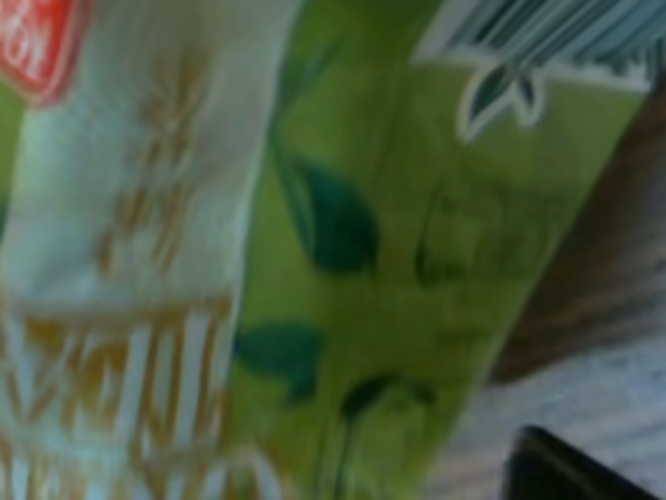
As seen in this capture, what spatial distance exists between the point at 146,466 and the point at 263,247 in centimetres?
2.6

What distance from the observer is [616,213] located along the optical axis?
0.10 m

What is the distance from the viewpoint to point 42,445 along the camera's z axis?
0.234 feet

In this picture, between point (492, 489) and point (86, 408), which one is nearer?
point (86, 408)

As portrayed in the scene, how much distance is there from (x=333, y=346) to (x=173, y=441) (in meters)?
0.02

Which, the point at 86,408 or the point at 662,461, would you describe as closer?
the point at 86,408

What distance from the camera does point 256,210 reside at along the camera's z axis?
2.62 inches

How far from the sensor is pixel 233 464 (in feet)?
0.25

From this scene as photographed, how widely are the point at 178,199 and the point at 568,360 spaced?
6.7 cm

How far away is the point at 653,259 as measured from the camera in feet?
0.33

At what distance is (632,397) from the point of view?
111 mm

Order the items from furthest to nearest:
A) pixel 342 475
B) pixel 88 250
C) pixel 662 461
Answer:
pixel 662 461, pixel 342 475, pixel 88 250

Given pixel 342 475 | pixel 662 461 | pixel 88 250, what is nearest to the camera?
pixel 88 250

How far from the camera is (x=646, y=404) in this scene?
0.11 metres

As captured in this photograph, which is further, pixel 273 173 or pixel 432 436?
pixel 432 436

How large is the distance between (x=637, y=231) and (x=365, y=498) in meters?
0.05

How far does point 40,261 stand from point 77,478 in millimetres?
25

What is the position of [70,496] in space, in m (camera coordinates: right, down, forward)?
(-0.027, 0.025, 0.074)

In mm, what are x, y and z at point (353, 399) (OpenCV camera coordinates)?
(2, 15, 80)

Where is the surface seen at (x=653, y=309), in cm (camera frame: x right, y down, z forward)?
(4.0, 0.7, 10.4)

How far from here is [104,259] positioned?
63mm

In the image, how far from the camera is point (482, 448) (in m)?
0.12

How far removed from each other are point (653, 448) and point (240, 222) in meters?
0.08
